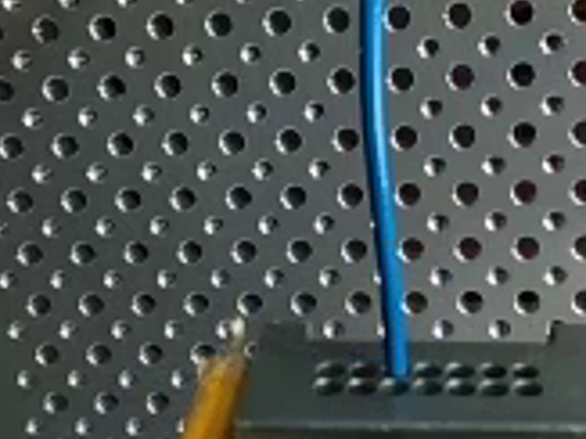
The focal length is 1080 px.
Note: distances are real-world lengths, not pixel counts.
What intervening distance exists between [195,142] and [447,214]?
9.0cm

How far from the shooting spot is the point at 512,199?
362mm

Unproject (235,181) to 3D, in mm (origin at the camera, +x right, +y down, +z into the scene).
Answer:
(-20, -13, 382)

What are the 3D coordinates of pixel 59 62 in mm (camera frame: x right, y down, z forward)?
(-79, -53, 382)

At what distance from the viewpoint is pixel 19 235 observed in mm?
407

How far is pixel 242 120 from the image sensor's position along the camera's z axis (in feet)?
1.229

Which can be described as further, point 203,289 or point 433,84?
point 203,289

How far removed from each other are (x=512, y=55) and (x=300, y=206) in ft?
0.296

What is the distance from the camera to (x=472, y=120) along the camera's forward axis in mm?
357

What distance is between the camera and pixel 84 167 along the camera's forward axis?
39.3 cm

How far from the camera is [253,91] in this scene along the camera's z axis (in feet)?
1.215

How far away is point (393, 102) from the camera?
36.1 centimetres

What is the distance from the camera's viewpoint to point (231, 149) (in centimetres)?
38.1

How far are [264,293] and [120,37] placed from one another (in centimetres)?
10.1

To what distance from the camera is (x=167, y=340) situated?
407mm

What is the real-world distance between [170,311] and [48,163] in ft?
0.222

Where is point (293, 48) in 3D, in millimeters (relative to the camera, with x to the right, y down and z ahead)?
(0, -57, 363)

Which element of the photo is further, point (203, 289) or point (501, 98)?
point (203, 289)

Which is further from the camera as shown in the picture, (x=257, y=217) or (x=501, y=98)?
(x=257, y=217)

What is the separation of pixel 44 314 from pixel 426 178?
0.153 meters

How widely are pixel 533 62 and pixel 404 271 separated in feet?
0.281
